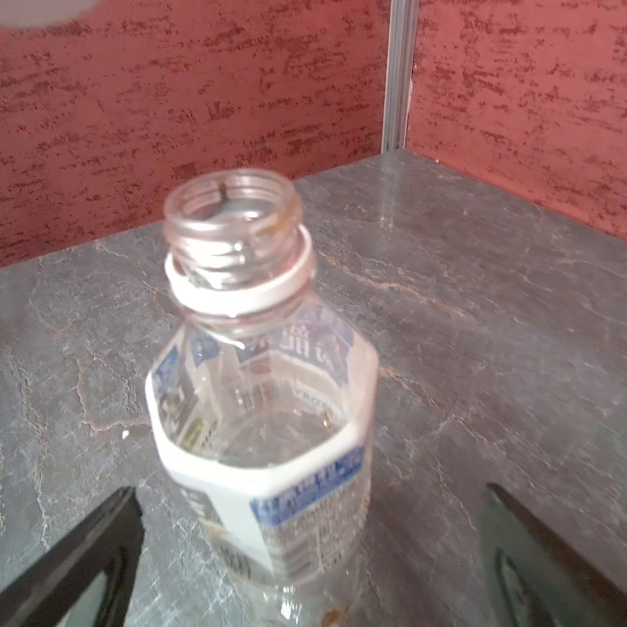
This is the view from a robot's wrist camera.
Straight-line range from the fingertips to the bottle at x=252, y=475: 29 mm.
